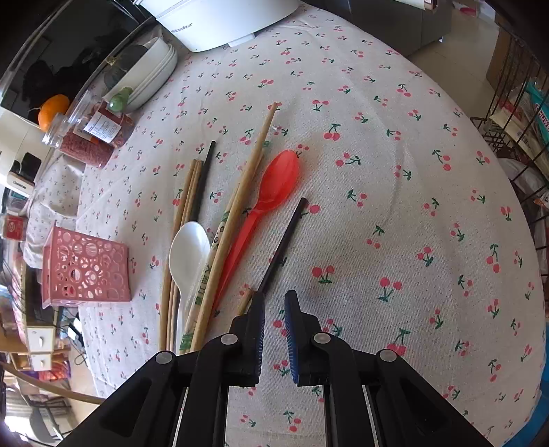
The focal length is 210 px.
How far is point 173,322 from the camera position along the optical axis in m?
0.15

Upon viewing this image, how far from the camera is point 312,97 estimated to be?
168mm

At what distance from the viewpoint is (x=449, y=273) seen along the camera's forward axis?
96mm

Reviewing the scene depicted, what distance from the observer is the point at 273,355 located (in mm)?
123

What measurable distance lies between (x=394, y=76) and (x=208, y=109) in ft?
0.66

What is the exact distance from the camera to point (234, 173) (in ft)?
0.57

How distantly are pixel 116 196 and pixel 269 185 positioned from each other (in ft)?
0.79

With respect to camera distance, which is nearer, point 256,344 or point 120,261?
point 256,344

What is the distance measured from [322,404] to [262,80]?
0.29 meters

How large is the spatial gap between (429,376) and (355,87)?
231 mm

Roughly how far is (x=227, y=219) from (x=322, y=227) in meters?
0.07

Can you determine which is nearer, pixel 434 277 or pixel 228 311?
pixel 434 277

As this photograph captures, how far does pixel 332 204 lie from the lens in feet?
0.45

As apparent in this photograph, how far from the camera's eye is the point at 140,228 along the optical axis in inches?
8.02

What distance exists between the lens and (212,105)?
0.21 m

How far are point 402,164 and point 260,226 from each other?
11.1 cm

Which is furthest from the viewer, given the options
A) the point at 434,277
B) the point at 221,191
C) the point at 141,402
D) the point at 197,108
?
the point at 197,108

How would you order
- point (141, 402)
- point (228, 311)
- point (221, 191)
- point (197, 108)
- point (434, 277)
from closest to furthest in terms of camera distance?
point (141, 402) → point (434, 277) → point (228, 311) → point (221, 191) → point (197, 108)

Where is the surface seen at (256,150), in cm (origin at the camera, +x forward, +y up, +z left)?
(16.3, 5.8, 1.4)

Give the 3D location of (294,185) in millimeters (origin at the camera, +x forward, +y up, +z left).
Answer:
(151, 27, -14)

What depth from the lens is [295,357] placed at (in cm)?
7.1

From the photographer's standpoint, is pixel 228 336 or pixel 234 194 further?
pixel 234 194

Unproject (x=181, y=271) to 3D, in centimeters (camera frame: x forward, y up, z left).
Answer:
(15.2, -3.6, 7.2)
